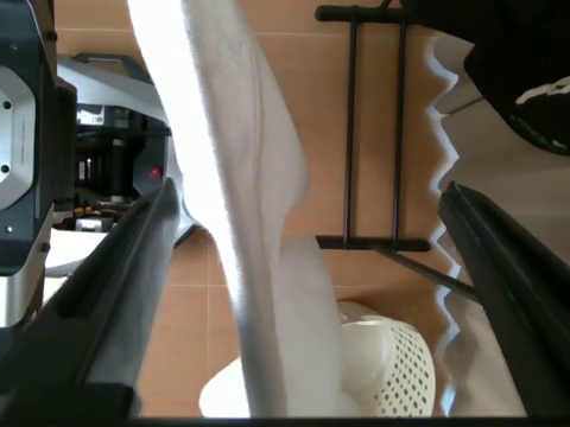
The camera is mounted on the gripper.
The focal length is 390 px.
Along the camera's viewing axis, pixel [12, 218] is 0.39 m out.
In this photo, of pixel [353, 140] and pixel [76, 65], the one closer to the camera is pixel [76, 65].
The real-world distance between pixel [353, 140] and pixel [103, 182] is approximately 0.77 m.
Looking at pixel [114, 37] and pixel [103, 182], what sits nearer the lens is pixel [103, 182].
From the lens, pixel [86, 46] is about 1.23 m away.
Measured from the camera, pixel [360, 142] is 1.25 m away.
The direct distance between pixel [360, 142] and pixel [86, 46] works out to 0.94 m.
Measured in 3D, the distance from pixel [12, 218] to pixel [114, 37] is 1.05 m.
